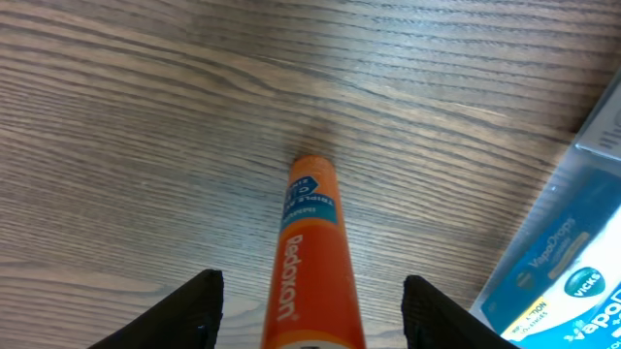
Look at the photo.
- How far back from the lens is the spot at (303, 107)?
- approx. 172 millimetres
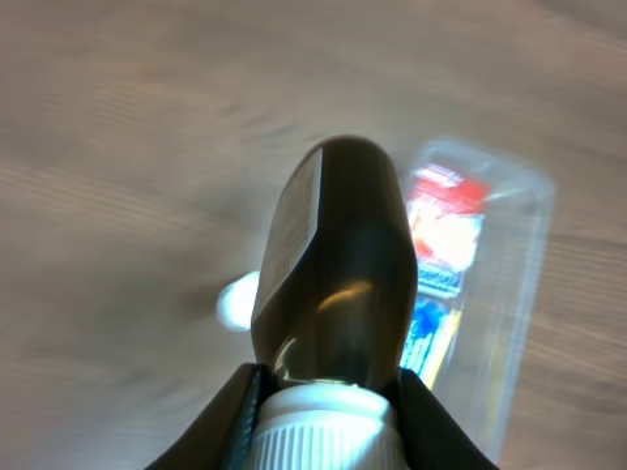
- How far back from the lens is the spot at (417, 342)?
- approx. 416 millimetres
